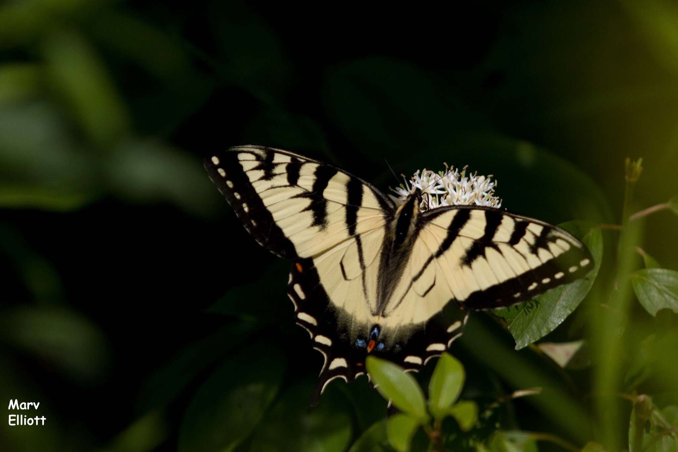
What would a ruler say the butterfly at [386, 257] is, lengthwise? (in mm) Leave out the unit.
97

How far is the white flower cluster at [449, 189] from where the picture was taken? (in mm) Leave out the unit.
214

